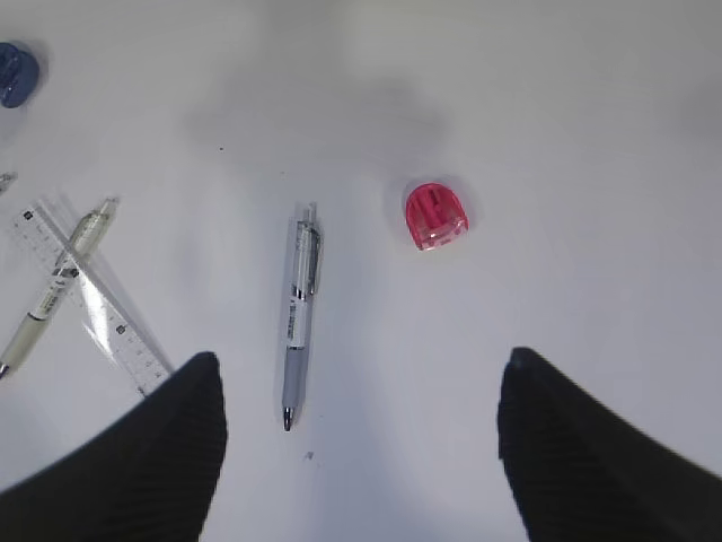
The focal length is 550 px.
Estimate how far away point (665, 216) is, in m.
0.355
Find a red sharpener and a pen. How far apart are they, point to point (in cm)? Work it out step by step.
Red sharpener: at (437, 220), depth ≈ 35.6 cm
Pen: at (307, 248), depth ≈ 37.0 cm
Gap in the image plane ≈ 8.7 cm
Depth gap = 37.0 - 35.6 = 1.4 cm
Distance = √(gap in the image plane² + depth gap²) = √(8.7² + 1.4²) = 8.8 cm
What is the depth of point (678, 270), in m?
0.354
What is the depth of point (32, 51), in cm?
40.1
